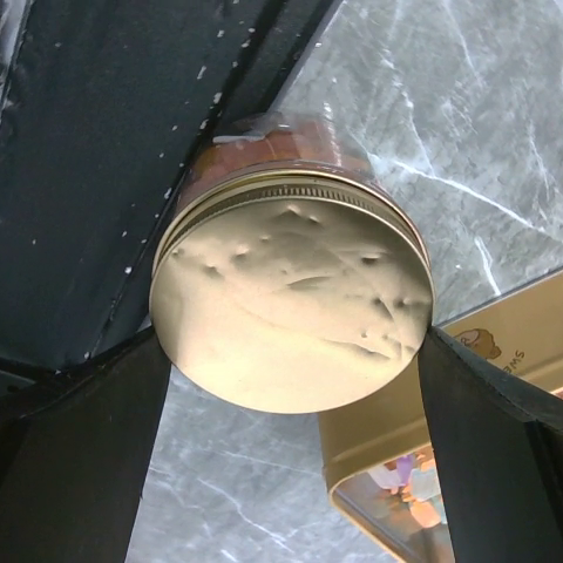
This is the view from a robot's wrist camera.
distance from the gold tin at pixel (511,351) to the dented gold lid at pixel (291,309)? Use a full sentence.
The 3D distance between the gold tin and the dented gold lid comes to 0.133 metres.
Which is closest to the camera between the dented gold lid and the gold tin? Use a full sentence.
Depth-wise, of the dented gold lid and the gold tin, the nearer is the dented gold lid.
To grasp the dented gold lid, what opening width is needed? Use a full sentence.
The true width of the dented gold lid is 0.077 metres.
